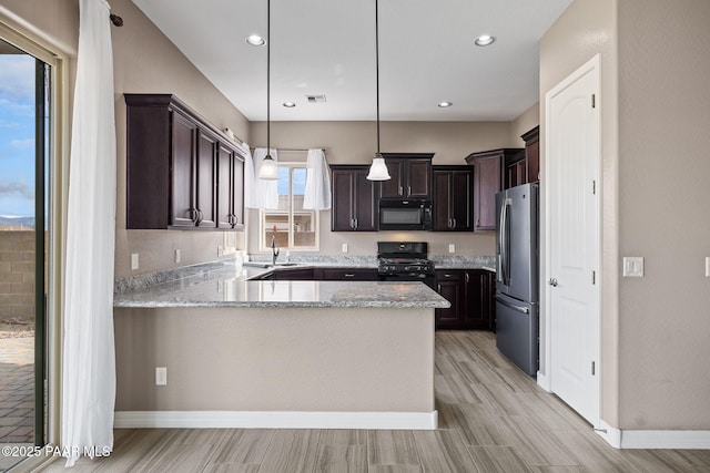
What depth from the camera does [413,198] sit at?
5.40 meters

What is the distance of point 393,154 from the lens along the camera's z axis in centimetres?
532

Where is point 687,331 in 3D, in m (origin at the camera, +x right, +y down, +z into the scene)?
(1.94, 0.56, 2.33)

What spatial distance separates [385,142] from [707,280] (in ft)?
13.6

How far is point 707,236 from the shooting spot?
233 centimetres

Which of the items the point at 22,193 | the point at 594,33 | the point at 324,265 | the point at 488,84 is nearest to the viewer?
the point at 22,193

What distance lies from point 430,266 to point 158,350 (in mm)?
3468

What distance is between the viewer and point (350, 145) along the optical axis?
580 centimetres

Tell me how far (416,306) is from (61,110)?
2341mm

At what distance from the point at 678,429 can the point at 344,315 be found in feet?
6.80

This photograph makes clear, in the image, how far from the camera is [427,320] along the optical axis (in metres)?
2.54

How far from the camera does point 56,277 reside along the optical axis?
227 centimetres

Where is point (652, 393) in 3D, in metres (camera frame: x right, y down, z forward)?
(1.74, 0.92, 2.34)

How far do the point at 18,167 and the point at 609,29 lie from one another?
3.41 m

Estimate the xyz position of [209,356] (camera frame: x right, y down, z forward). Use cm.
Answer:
(-94, 77, 256)

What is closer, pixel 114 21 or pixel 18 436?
pixel 18 436

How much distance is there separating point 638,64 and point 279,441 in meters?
3.08

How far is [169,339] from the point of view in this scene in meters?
2.56

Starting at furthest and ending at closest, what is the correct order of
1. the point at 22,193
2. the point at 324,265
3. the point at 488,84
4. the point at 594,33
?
the point at 324,265 > the point at 488,84 > the point at 594,33 > the point at 22,193

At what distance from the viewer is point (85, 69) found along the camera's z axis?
2.22 m

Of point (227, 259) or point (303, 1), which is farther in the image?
point (227, 259)

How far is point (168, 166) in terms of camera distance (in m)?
2.65

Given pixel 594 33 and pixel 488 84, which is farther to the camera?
pixel 488 84
